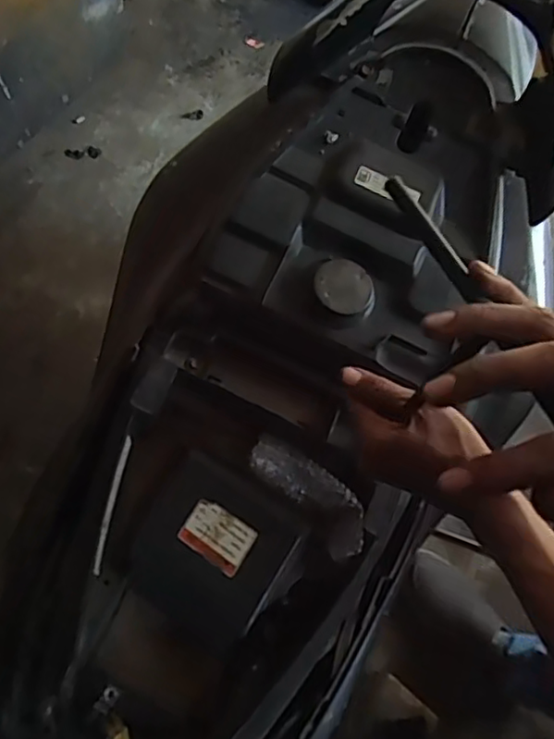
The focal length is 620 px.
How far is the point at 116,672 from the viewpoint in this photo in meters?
0.54

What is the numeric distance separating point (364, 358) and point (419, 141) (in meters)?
0.23

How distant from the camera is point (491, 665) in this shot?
113.5 cm

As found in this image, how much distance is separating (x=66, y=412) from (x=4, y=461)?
0.14 meters

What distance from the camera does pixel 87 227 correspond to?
1310 millimetres

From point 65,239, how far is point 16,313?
0.20m

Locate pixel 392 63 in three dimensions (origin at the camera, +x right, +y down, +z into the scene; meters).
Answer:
(0.120, -0.316, 0.612)

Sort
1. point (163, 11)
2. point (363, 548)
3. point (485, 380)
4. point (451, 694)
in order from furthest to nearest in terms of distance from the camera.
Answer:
1. point (163, 11)
2. point (451, 694)
3. point (363, 548)
4. point (485, 380)

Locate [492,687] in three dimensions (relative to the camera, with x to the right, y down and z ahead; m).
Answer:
(0.343, 0.502, 1.127)

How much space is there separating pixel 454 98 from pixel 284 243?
0.24 meters

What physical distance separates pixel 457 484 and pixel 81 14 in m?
1.34

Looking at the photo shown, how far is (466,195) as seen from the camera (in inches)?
24.40

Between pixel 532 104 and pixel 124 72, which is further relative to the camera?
pixel 124 72

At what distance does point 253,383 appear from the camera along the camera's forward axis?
0.59 meters

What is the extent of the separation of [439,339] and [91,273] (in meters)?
0.94

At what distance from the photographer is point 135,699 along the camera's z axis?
1.775 ft

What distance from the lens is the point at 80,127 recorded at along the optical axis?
1397 mm

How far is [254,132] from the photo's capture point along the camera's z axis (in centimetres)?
59.8

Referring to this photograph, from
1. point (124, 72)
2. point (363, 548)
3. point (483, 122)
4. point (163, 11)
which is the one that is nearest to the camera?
point (363, 548)

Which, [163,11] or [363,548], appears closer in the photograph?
[363,548]

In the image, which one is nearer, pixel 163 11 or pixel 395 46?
pixel 395 46

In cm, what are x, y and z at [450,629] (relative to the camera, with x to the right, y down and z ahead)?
(28.4, 42.0, 113.8)

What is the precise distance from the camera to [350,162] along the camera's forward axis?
59.8 centimetres
